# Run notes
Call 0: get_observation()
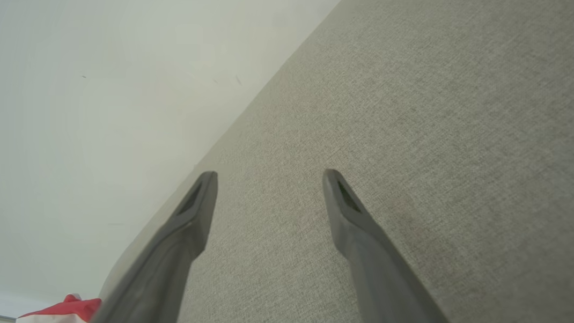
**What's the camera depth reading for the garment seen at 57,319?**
34.1 cm

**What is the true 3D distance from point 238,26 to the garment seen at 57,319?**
55.9 cm

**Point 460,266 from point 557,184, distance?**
5.2 cm

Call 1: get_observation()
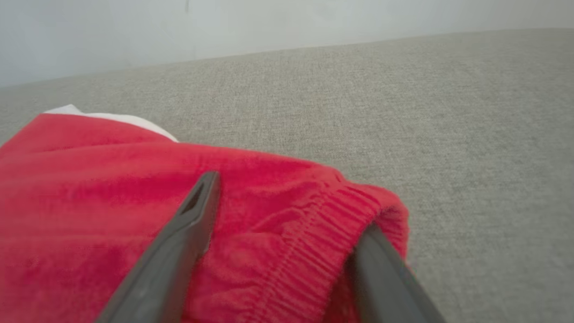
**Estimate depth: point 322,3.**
33.2 cm

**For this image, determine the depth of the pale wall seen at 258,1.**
32.9 cm

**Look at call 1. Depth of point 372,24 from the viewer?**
34.9 cm

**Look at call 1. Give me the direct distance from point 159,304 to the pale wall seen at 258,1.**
35.5 cm

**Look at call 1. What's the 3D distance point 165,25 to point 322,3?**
20.6 cm

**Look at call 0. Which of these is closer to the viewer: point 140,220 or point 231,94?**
point 231,94

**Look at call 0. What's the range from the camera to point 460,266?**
11.7 cm

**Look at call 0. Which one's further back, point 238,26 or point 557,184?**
point 238,26

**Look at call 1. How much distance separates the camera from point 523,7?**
33.4 cm

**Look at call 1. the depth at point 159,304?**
6.0 cm

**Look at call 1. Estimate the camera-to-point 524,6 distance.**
33.2 cm

